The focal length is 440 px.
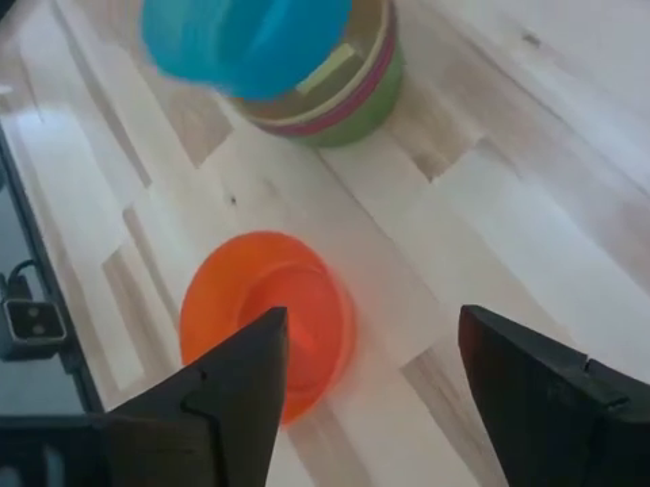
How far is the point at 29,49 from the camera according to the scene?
0.51 m

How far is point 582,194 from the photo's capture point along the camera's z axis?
241 mm

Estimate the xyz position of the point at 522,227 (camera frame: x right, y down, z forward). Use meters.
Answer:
(0.114, -0.009, 0.251)

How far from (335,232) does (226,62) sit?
136 mm

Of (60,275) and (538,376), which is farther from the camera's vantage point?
(60,275)

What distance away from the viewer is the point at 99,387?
0.37 m

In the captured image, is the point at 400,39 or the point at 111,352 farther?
the point at 111,352

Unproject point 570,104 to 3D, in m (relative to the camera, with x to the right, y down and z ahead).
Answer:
(0.143, -0.081, 0.252)

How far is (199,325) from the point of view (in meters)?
0.29

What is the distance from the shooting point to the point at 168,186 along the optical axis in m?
0.38

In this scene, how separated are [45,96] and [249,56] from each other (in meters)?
0.40

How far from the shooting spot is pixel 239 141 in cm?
35.4

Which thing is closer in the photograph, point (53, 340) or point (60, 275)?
point (53, 340)

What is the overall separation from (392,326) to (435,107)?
5.73 inches

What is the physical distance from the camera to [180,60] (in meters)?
0.21

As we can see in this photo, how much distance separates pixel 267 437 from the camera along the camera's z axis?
0.09 m

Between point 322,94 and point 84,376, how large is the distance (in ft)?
1.04

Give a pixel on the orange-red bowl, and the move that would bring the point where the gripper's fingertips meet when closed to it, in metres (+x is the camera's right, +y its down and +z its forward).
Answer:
(314,314), offset (-0.019, 0.029, 0.186)
